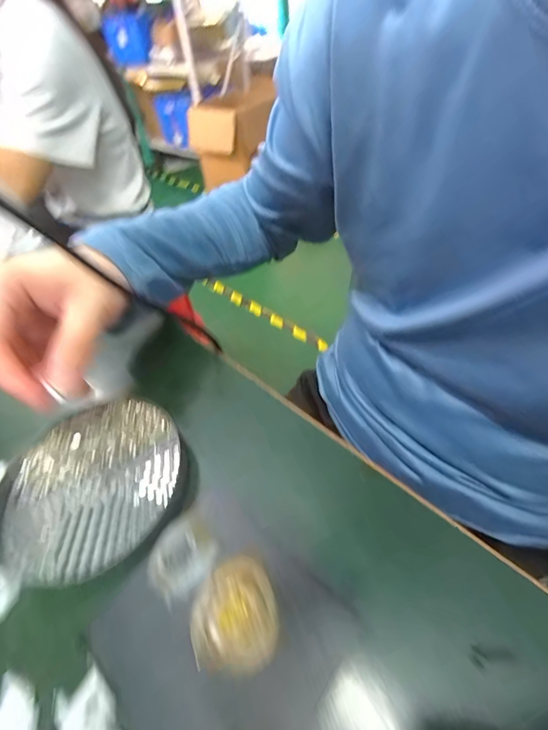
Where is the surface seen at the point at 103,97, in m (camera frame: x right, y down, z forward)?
(-0.338, -0.530, 0.618)

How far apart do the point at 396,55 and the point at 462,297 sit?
149mm

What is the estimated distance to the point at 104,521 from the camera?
191 mm

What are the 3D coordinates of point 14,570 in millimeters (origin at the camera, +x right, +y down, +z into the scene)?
(-149, 118, 179)

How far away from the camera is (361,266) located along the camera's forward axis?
0.292 m

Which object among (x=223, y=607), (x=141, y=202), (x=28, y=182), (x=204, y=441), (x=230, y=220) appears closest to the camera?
(x=223, y=607)

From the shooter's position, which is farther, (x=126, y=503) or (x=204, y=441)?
(x=204, y=441)

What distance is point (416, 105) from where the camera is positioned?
18.2cm

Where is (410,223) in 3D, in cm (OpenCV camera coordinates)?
(9.9, -10.3, 22.6)

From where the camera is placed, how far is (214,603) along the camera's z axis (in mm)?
145

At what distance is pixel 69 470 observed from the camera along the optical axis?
0.689ft

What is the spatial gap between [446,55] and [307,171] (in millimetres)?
127

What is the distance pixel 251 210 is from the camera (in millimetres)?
367

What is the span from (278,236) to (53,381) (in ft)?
0.924

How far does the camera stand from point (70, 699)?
0.144 meters

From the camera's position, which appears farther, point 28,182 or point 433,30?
point 28,182

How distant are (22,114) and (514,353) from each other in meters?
0.744

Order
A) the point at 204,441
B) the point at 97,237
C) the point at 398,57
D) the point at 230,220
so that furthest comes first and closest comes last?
the point at 230,220, the point at 204,441, the point at 97,237, the point at 398,57

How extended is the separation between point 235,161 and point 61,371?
2.680m

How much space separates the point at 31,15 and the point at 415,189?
712 mm

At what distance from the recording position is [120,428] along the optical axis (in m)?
0.226

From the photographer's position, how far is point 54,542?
0.609 ft

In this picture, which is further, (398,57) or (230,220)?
(230,220)
